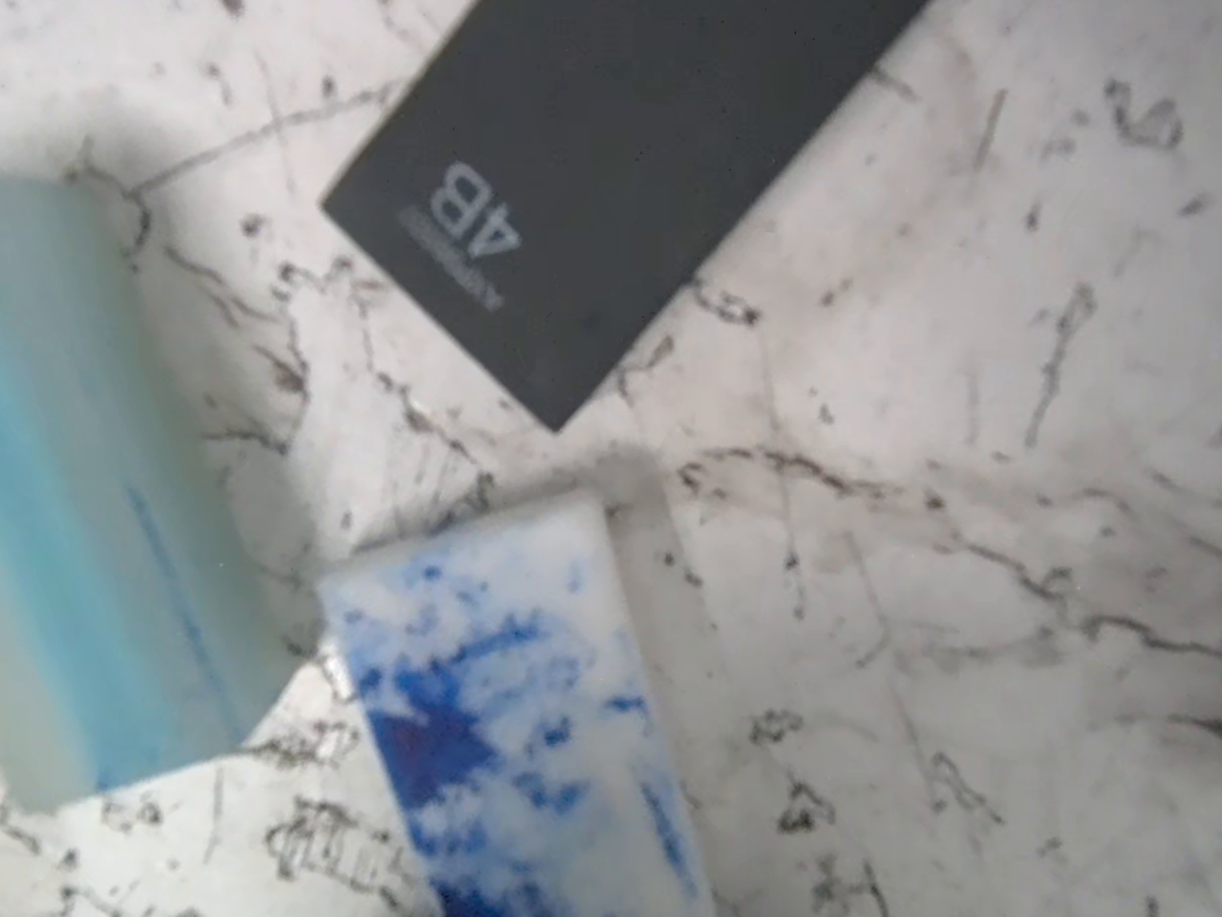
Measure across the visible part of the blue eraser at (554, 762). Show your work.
Real size ≈ 2.4 cm
Opposite edges: (402, 808), (662, 730)
Apparent size = √((662 - 402)² + (808 - 730)²) = 271 px
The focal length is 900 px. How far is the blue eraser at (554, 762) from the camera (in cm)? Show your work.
Depth = focal length × real size / apparent size = 900 × 2.4 / 271 = 8.0 cm
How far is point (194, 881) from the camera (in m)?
0.093
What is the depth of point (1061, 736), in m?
0.088
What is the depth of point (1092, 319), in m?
0.079
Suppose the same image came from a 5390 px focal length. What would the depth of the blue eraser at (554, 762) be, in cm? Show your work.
Depth = focal length × real size / apparent size = 5390 × 2.4 / 271 = 47.7 cm
